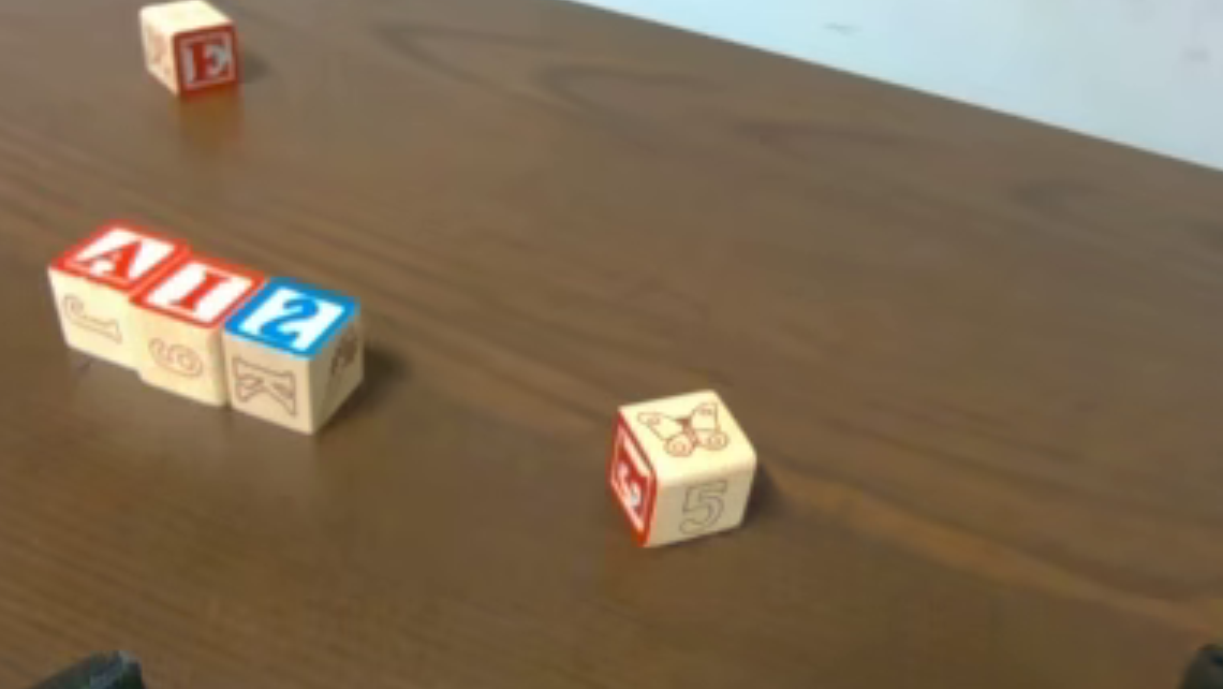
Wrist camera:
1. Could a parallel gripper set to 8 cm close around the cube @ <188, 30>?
yes
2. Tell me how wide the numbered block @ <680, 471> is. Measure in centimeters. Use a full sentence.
Side to side, the width of the numbered block @ <680, 471> is about 4.3 cm.
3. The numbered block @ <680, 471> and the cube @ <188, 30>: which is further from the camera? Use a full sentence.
Between the cube @ <188, 30> and the numbered block @ <680, 471>, the one that lies farther from the camera is the cube.
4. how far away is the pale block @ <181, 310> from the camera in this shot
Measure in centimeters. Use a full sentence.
The pale block @ <181, 310> has a depth from the camera of 29.5 cm.
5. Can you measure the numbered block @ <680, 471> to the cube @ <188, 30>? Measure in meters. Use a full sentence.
The actual distance between the numbered block @ <680, 471> and the cube @ <188, 30> is close to 0.311 m.
